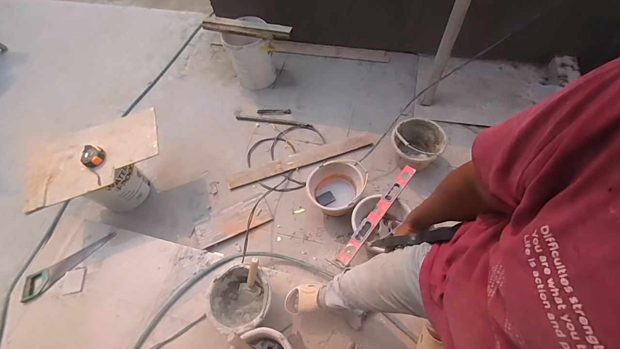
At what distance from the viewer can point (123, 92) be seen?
2.01m

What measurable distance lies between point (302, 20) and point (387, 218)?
5.080ft

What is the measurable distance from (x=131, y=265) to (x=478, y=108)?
214.3cm

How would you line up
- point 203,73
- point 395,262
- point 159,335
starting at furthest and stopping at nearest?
1. point 203,73
2. point 159,335
3. point 395,262

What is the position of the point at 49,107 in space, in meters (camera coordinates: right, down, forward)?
(-1.669, -0.431, 1.818)

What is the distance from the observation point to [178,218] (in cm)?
154.3

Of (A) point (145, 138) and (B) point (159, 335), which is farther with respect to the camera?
(A) point (145, 138)

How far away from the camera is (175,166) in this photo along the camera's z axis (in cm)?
169.3

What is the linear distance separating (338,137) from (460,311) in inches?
54.71

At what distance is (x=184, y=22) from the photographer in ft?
7.56

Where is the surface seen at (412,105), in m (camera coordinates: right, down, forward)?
(0.644, -0.432, 1.771)

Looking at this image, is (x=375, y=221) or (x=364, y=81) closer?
(x=375, y=221)

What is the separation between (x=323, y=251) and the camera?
1.41m

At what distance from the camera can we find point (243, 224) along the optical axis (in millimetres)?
1454

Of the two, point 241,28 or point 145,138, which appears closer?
point 145,138

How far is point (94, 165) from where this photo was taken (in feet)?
4.21

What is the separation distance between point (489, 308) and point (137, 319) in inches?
55.64

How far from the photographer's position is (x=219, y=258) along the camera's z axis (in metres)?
1.33

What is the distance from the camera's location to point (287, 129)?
5.800 feet

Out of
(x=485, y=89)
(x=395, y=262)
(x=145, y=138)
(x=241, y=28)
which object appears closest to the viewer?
(x=395, y=262)

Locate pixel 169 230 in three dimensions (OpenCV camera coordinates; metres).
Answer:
(-0.747, 0.295, 1.502)

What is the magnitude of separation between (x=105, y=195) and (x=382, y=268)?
151.9cm

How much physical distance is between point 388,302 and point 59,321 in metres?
1.47
